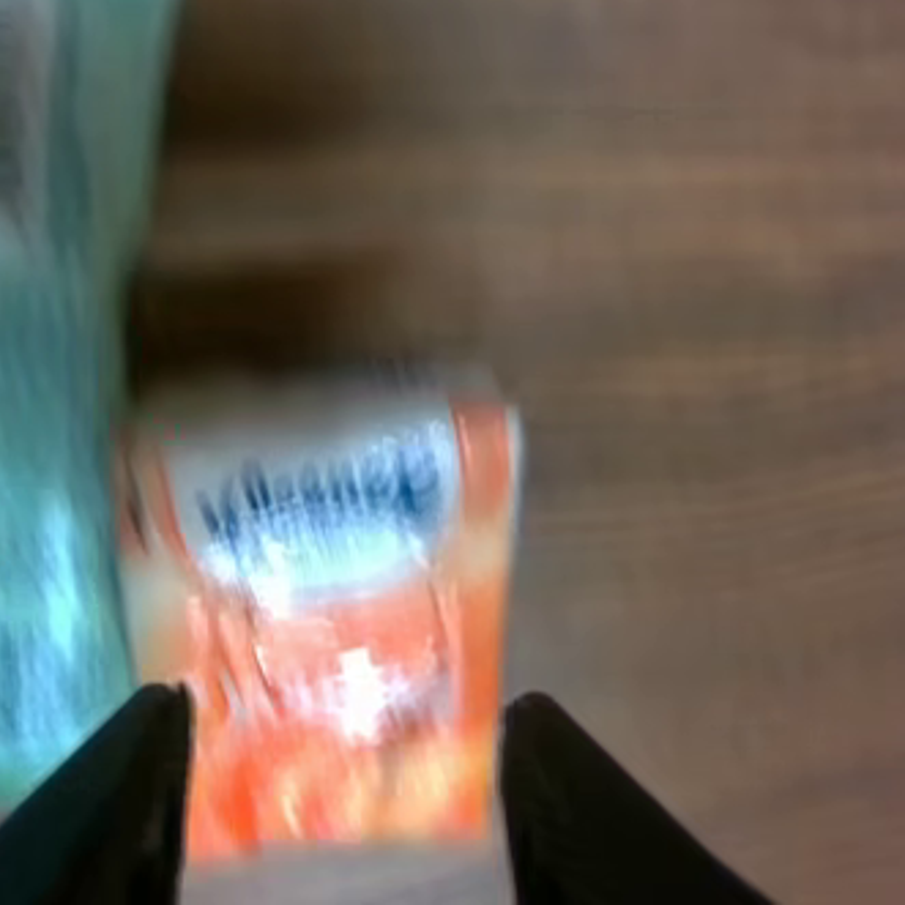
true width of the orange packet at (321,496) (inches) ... 1.8
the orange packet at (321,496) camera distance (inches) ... 4.1
